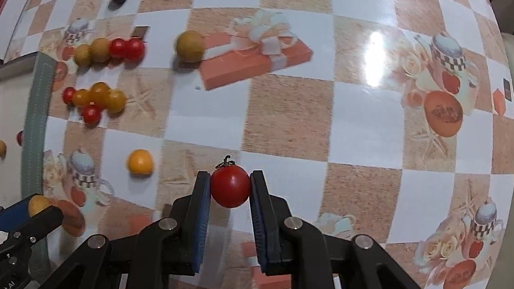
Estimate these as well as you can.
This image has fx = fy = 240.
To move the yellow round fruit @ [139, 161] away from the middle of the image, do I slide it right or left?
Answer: Left
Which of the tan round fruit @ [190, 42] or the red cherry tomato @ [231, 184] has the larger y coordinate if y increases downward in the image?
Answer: The red cherry tomato
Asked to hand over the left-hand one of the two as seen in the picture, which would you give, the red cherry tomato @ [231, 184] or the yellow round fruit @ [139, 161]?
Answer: The yellow round fruit
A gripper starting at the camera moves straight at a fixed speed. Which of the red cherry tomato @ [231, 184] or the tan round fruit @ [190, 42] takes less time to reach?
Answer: The red cherry tomato
